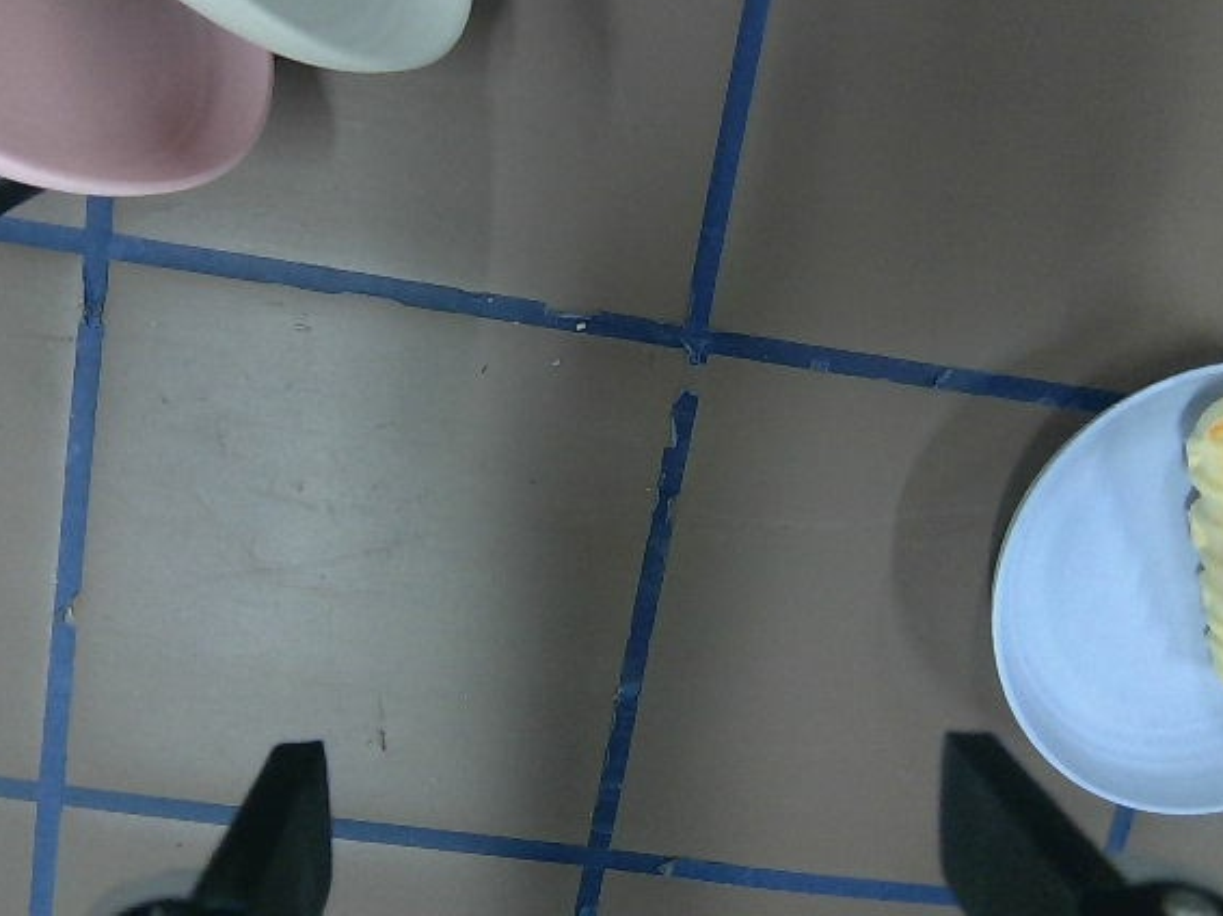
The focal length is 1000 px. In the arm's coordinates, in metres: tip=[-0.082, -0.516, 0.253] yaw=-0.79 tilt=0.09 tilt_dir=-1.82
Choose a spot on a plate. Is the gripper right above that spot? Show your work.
Plate: pixel (1116, 690)
Where the gripper would land: (548, 425)
Offset right in the picture ≈ 0.254 m
Offset up in the picture ≈ -0.126 m
Picture right, in the arm's axes = (cos(yaw), sin(yaw)) = (cos(-0.79), sin(-0.79)) = (0.704, -0.710)
Picture up, in the arm's axes = (-sin(yaw), cos(yaw)) = (0.710, 0.704)
Move = offset right · picture right + offset up · picture up = 0.254 · (0.704, -0.710) + (-0.126) · (0.710, 0.704) = (0.089, -0.269) m
Target = tip + move = (-0.082, -0.516) + (0.089, -0.269) = (0.007, -0.785) m
Length of the move = √(0.089² + (-0.269)²) = 0.283 m
Lined up (within 0.02 m)? 0.283 ≥ 0.02, so no
